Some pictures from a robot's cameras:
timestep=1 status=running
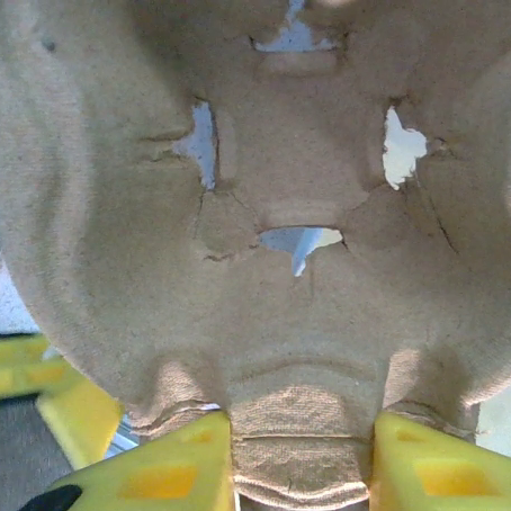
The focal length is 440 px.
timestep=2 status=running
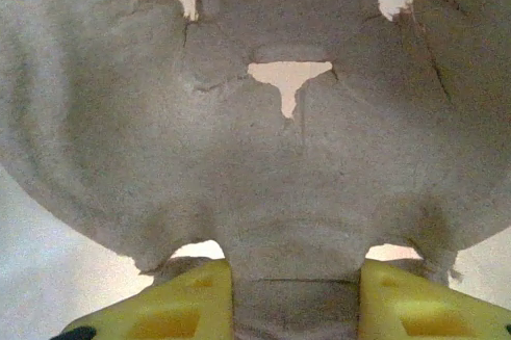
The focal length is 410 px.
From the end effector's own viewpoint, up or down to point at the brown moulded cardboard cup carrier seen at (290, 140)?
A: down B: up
B
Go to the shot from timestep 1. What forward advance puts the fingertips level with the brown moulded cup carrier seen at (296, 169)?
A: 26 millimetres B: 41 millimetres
B
